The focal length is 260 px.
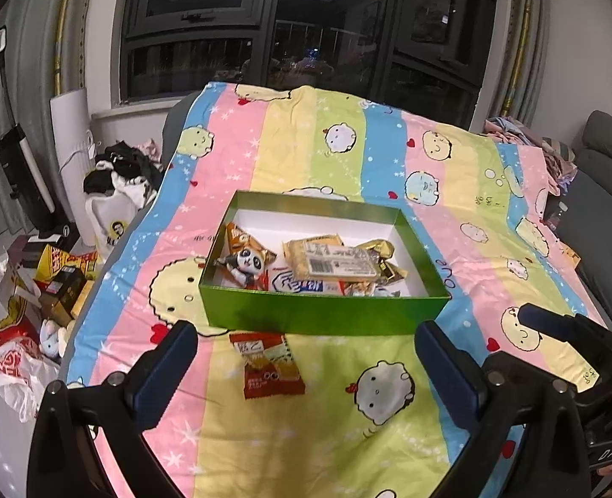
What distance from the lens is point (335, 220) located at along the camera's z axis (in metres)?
0.416

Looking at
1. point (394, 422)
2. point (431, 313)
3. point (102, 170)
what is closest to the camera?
point (394, 422)

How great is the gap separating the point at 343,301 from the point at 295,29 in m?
1.209

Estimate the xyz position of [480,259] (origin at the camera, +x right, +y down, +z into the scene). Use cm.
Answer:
(34.9, 2.0, 43.9)

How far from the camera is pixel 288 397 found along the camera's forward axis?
8.84 inches

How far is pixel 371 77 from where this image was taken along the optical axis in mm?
1043

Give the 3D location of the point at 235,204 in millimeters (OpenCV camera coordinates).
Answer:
(-105, -66, 375)

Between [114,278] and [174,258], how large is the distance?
0.308ft

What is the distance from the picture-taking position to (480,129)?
1.158m

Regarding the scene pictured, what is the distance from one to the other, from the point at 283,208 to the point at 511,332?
1.382ft

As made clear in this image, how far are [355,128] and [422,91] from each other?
0.998 m

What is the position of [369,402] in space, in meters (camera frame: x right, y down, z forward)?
(0.065, 0.156, 0.227)

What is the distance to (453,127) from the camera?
24.97 inches

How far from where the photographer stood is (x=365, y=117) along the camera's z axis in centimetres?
57.0

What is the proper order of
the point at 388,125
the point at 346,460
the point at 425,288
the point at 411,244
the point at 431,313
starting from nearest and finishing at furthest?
1. the point at 346,460
2. the point at 431,313
3. the point at 425,288
4. the point at 411,244
5. the point at 388,125

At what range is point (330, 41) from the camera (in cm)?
93.0

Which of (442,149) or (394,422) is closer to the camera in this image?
(394,422)

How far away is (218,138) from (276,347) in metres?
0.453

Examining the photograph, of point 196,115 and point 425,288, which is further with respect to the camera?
point 196,115

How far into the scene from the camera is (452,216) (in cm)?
56.5

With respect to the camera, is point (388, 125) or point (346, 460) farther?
point (388, 125)

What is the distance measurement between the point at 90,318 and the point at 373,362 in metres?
0.338

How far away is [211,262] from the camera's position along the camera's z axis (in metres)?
0.263
